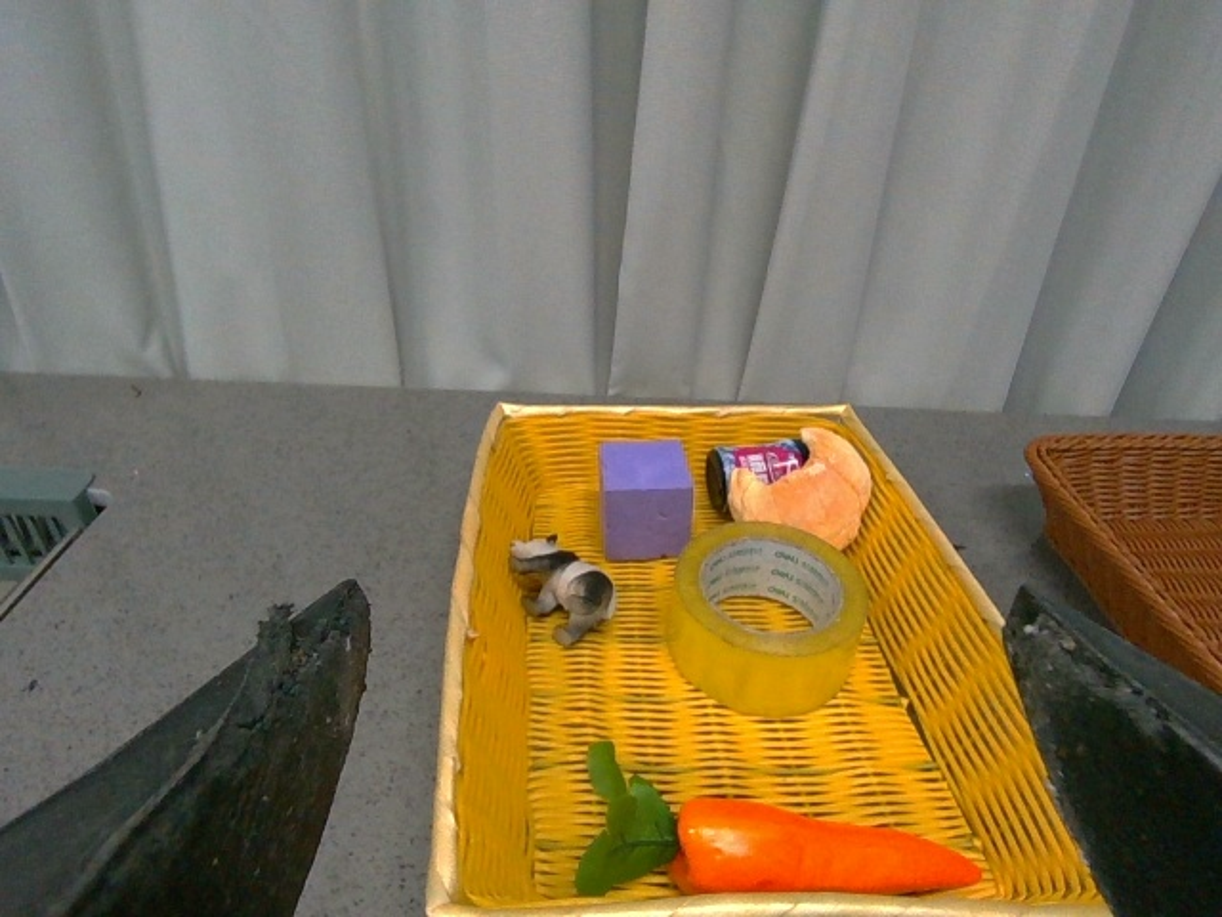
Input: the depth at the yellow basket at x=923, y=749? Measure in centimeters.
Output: 40.1 cm.
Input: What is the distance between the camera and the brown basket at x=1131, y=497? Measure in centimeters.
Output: Depth: 58.0 cm.
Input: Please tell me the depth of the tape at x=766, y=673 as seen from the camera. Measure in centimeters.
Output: Somewhere near 39.7 cm.
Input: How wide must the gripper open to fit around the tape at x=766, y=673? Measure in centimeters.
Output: Looks like 10.0 cm.
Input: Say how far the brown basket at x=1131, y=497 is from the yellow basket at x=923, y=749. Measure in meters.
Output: 0.321 m
